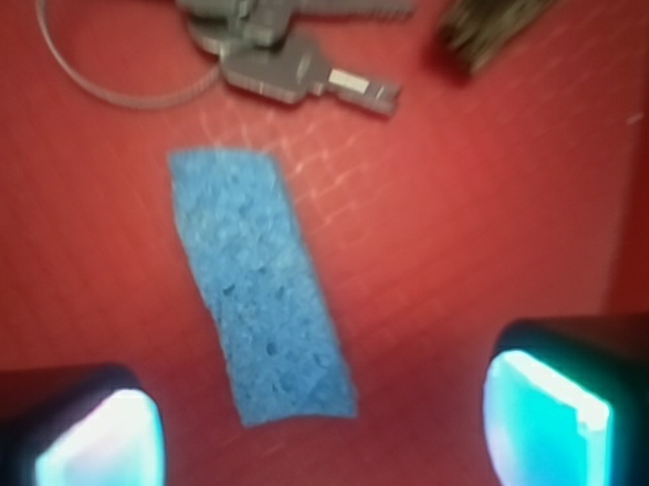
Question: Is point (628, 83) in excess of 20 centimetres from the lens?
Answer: No.

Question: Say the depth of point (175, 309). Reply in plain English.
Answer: Looks like 11.5 centimetres.

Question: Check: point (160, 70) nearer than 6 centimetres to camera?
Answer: No.

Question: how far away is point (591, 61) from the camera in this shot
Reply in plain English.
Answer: Close to 13.4 centimetres.

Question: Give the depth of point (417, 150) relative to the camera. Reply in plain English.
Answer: Maybe 12.5 centimetres.

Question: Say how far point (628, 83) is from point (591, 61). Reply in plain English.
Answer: That's roughly 1.5 centimetres.

